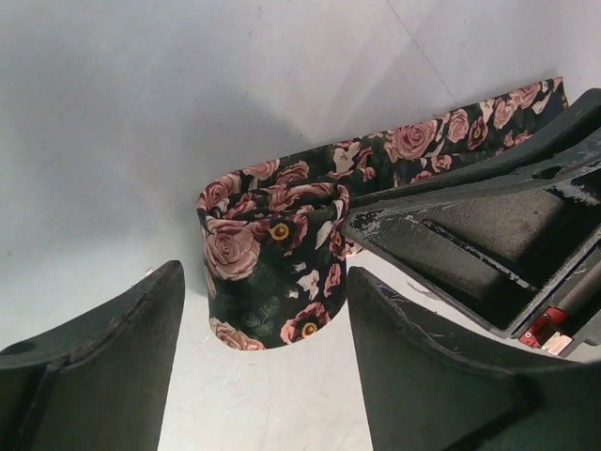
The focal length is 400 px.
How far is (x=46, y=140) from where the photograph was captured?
12.7 centimetres

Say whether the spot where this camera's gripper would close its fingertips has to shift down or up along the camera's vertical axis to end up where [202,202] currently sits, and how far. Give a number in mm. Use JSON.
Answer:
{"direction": "up", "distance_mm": 27}

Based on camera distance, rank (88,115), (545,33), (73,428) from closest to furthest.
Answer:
(73,428)
(88,115)
(545,33)

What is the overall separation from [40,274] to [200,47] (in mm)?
102

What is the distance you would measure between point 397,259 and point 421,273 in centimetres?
1.2

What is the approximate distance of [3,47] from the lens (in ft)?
0.373

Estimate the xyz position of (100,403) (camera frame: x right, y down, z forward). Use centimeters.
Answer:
(-3.8, 3.4, 7.3)

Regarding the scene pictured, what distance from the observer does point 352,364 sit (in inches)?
10.46

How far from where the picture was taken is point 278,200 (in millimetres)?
165

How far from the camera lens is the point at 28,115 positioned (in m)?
0.122

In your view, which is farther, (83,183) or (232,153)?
(232,153)

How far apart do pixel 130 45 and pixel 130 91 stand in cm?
1.5

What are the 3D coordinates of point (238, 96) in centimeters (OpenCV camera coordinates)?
(-2.6, -5.4, 16.7)

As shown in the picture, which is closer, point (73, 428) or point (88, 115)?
point (73, 428)

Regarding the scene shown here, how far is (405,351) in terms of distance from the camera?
0.290ft

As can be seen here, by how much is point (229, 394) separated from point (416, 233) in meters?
0.124

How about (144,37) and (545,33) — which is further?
(545,33)

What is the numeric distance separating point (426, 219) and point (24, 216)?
148 mm

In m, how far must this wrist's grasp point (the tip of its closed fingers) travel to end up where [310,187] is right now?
0.041

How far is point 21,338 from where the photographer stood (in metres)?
0.136

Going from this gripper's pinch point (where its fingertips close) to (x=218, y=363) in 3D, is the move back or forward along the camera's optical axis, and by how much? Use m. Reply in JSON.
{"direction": "forward", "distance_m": 0.047}

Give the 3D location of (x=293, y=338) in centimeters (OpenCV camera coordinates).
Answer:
(-0.3, 4.3, 15.4)

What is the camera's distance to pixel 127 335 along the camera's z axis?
0.087m

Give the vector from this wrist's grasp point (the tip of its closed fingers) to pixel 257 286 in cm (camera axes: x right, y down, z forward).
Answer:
(-0.1, 0.3, -0.7)

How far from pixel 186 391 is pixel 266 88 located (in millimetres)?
144

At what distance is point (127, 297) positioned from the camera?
0.340ft

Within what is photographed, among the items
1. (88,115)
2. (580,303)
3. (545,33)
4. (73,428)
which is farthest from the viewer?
(545,33)
